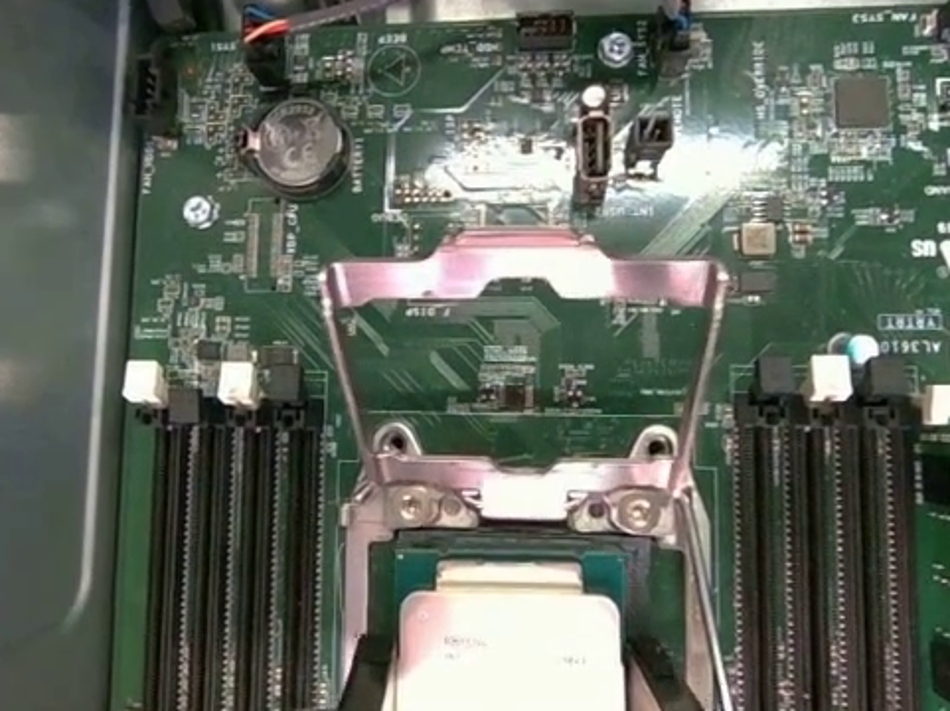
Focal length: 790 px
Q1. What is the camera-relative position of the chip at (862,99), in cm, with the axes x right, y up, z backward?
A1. (8.9, 5.0, -16.7)

